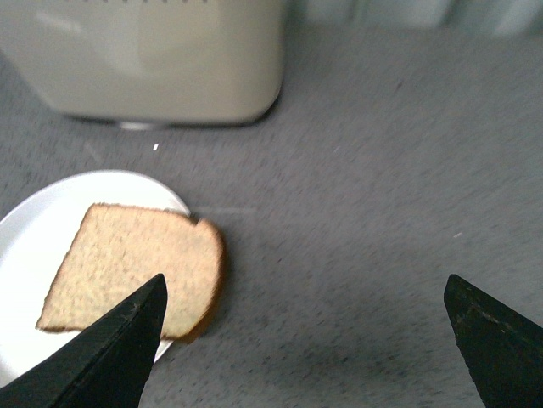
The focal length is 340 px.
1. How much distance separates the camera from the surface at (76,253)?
28 cm
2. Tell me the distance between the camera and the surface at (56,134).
36 cm
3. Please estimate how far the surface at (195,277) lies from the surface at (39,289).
14 cm
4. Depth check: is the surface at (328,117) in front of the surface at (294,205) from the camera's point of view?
no
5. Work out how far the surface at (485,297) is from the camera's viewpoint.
9 cm
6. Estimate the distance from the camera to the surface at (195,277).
25 cm
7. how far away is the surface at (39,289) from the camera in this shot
28 cm
